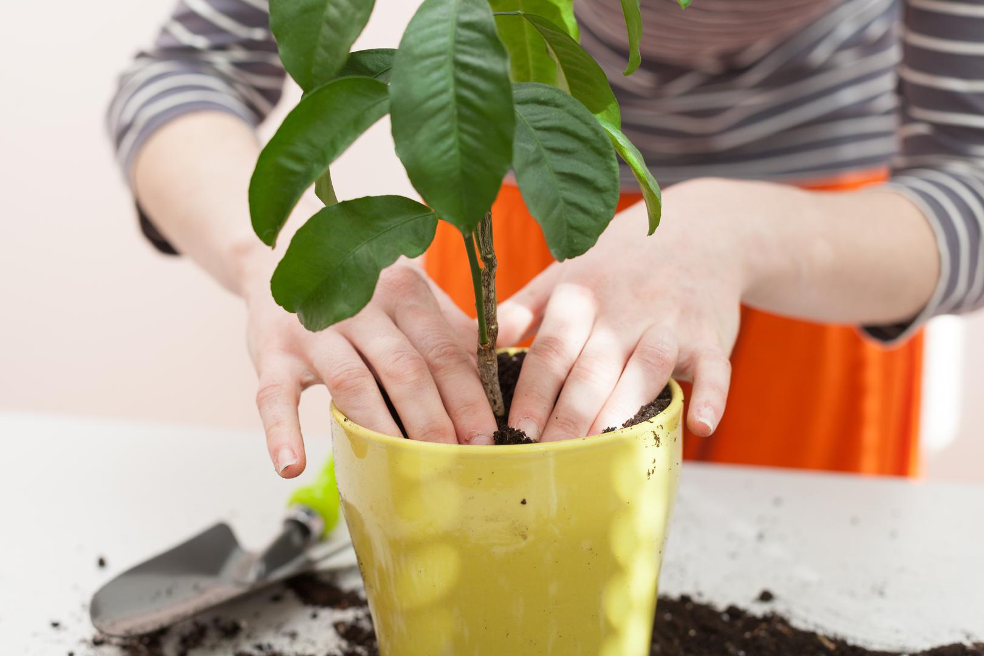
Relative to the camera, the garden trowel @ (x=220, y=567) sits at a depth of 82.5 cm.
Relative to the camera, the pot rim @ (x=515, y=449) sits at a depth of 61.2 cm.
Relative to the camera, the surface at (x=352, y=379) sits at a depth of 67.8 cm.
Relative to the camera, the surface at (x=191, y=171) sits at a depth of 94.7 cm.
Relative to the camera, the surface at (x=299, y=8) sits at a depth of 55.3 cm.
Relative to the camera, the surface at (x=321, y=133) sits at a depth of 56.2 cm.
